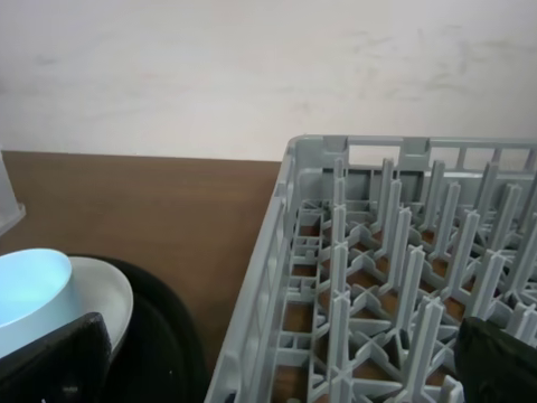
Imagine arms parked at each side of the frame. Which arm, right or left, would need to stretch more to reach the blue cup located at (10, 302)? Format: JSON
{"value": "right"}
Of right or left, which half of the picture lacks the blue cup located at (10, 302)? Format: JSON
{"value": "right"}
